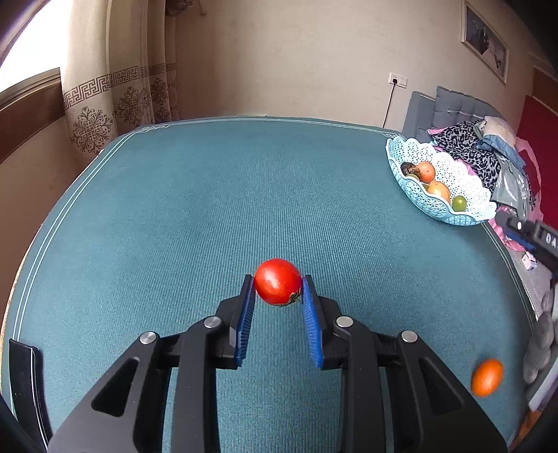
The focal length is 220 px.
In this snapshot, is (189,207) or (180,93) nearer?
(189,207)

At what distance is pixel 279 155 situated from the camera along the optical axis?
1.088 ft

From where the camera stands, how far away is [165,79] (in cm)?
74.1

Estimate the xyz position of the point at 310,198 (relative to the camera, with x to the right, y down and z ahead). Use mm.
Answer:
(41, -38, 262)

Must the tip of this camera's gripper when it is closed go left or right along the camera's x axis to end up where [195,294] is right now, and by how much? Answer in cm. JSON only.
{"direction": "left", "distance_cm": 6.7}

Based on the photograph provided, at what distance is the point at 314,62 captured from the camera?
107.2 cm

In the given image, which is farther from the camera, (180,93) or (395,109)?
(395,109)

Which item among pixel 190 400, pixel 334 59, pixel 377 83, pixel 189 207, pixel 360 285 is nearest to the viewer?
pixel 190 400

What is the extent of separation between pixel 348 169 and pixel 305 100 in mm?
1215

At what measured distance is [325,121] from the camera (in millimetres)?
508

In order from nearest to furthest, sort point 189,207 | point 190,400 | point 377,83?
point 190,400
point 189,207
point 377,83

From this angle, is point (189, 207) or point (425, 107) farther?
point (425, 107)

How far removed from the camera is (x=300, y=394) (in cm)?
11.6

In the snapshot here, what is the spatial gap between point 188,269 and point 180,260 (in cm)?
1.3

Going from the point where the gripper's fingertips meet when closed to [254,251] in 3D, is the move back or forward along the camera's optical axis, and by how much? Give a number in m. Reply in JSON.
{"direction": "forward", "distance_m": 0.068}

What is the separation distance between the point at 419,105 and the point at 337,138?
1.473 meters

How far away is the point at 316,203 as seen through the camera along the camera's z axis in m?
0.254

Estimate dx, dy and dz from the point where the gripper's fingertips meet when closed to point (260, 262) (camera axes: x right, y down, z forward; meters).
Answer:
(-0.015, -0.005, 0.061)

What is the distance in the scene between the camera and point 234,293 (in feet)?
0.547

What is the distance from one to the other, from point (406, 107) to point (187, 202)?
72.96 inches

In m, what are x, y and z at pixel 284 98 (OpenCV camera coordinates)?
(0.053, -0.864, 1.236)

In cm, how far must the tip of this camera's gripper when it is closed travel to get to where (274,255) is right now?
6.8

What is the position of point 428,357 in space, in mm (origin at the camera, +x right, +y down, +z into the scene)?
(54, 46, 51)

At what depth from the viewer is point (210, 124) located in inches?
16.97

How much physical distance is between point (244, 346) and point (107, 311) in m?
0.151

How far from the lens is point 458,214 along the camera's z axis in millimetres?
187

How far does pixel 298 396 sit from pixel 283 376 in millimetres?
19
